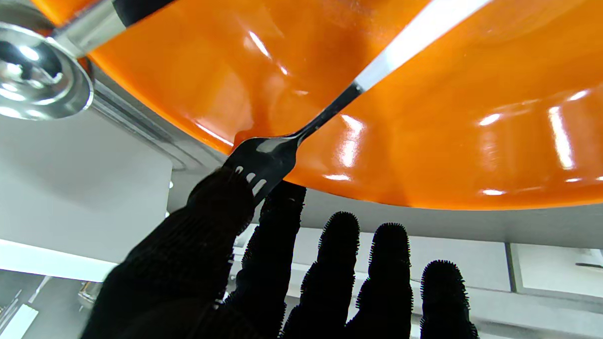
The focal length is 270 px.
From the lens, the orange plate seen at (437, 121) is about 10.9 cm away.
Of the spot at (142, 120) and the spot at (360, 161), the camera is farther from the spot at (142, 120).
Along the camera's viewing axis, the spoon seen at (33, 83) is 7.5 cm out.
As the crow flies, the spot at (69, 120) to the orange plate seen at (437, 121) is 19.1 cm.
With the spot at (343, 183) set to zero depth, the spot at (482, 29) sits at -2.9 cm.
